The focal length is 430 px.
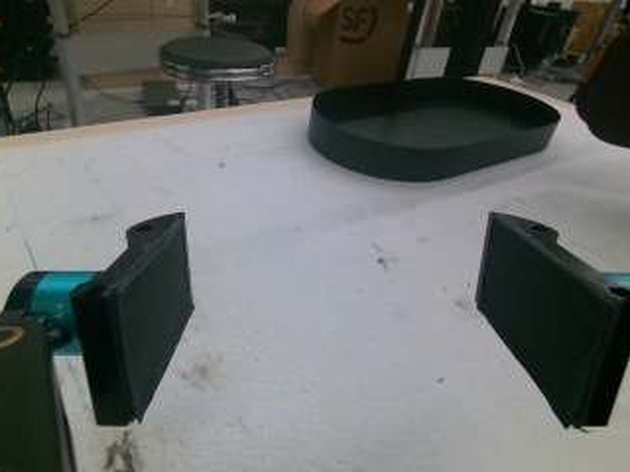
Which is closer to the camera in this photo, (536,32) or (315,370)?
(315,370)

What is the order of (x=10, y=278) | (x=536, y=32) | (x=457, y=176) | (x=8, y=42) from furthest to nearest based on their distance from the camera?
(x=536, y=32) → (x=8, y=42) → (x=457, y=176) → (x=10, y=278)

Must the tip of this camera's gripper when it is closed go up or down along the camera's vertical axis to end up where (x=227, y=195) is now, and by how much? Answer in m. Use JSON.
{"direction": "up", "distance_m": 0.036}

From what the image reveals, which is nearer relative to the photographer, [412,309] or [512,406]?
[512,406]

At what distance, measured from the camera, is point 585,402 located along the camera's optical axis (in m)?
0.07

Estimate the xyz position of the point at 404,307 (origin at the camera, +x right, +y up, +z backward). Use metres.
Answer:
(0.047, -0.038, -0.229)

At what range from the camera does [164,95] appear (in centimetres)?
212.9

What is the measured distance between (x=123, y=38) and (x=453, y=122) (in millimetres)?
1522

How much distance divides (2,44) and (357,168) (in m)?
2.45

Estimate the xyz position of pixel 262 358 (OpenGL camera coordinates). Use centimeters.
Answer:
(-2.3, -5.5, -18.9)

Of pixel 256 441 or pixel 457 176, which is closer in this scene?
pixel 256 441

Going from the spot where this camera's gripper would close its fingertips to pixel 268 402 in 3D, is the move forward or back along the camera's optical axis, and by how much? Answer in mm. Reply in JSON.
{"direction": "forward", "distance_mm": 58}

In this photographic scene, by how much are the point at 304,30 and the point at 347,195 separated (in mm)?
2723

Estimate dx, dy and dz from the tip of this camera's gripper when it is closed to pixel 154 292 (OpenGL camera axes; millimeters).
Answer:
(-37, -4, 29)

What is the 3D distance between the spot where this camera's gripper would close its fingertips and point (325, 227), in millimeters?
170

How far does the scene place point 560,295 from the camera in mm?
80

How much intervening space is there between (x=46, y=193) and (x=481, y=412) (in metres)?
0.28

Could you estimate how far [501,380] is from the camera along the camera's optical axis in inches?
7.74

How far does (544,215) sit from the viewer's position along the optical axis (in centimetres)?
33.4

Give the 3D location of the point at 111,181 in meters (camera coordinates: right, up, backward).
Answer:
(-0.144, 0.038, -0.296)

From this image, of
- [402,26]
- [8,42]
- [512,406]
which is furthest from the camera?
[402,26]

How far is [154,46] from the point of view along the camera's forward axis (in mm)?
1677

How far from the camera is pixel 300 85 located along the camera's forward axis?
8.832ft

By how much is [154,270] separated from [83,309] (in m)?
0.02

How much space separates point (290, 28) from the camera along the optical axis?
8.879 ft

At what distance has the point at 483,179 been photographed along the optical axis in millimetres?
372

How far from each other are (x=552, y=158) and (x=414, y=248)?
253 mm
